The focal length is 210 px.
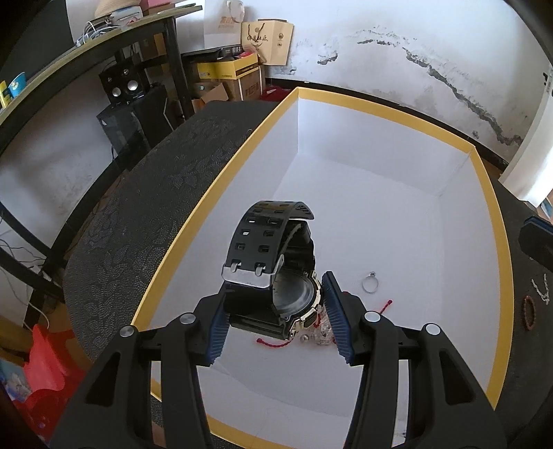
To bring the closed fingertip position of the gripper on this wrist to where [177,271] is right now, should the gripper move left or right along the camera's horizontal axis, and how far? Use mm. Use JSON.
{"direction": "left", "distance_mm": 60}

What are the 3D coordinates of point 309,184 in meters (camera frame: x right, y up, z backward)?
(0.042, 0.050, -0.268)

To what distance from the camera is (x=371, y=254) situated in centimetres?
21.4

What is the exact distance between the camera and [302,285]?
0.107 metres

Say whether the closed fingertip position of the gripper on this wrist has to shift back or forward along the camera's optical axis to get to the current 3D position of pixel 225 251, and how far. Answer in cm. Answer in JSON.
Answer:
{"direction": "forward", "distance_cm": 4.4}

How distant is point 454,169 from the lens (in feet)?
0.655

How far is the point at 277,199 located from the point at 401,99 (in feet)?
4.821

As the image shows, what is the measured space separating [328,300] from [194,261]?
3.49 inches

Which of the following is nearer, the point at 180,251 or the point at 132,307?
the point at 180,251

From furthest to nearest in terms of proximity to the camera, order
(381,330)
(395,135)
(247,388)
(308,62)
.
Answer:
(308,62) > (395,135) > (247,388) > (381,330)

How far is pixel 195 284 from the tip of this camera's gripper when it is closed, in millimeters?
60

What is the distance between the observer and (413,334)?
65 millimetres

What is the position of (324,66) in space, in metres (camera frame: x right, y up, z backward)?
(0.326, 1.095, -1.147)

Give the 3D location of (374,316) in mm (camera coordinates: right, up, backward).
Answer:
(41, -39, -76)

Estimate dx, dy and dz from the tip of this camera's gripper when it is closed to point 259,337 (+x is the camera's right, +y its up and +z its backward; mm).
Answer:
(-16, -69, -43)

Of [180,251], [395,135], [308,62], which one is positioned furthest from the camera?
[308,62]

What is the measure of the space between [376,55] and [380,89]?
0.840ft

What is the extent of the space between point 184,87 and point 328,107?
73.7cm

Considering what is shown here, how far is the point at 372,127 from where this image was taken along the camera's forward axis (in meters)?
0.222

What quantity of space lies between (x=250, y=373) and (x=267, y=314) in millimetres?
119

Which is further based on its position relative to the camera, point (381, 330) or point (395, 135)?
point (395, 135)

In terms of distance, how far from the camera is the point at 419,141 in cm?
20.3

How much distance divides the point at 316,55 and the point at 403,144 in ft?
4.518

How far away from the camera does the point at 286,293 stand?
0.104 metres

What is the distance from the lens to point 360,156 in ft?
0.868

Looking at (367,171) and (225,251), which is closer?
(225,251)

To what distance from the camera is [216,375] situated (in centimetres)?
15.2
